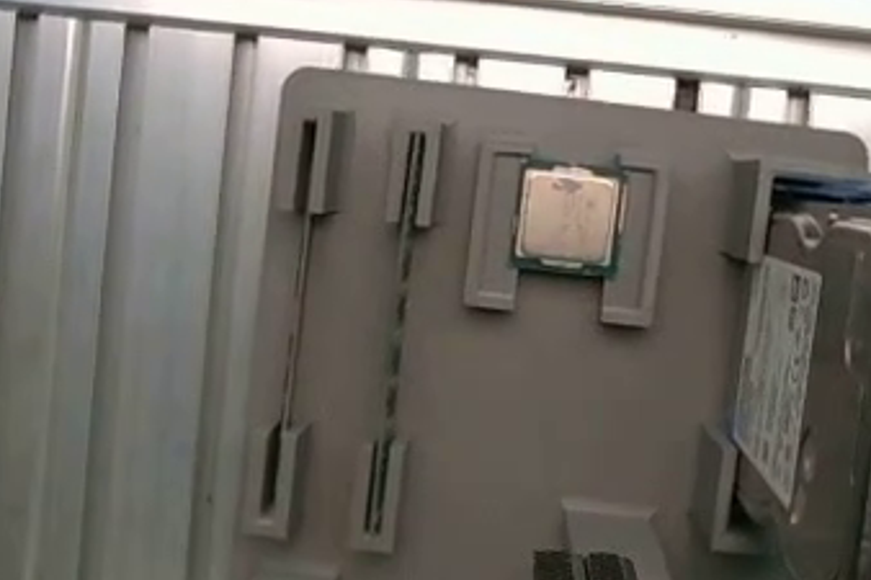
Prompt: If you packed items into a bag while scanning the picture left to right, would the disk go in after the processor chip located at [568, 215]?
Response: yes

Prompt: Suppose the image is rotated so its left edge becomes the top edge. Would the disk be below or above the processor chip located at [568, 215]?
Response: below

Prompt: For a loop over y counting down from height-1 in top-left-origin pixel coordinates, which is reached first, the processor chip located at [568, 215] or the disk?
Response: the disk

